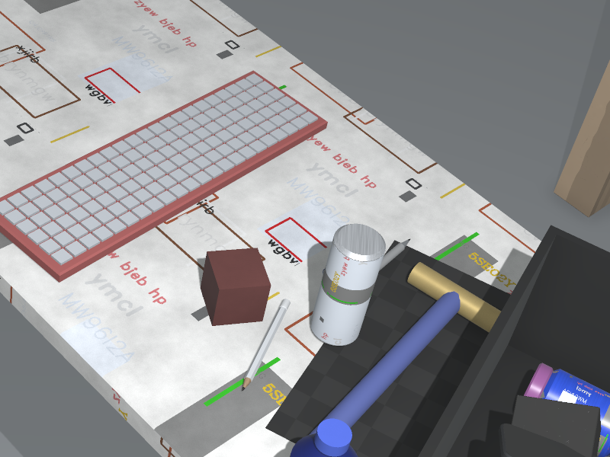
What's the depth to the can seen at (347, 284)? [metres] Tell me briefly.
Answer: Maybe 1.24m.
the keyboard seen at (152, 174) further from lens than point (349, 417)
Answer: yes
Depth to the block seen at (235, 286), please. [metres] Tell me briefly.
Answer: Roughly 1.27m from the viewpoint.
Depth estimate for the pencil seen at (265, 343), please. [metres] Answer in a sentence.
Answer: I'd estimate 1.28m.
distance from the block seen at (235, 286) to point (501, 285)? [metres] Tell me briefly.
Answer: Around 0.33m.
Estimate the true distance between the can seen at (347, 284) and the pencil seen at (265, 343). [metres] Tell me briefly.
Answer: ~0.11m
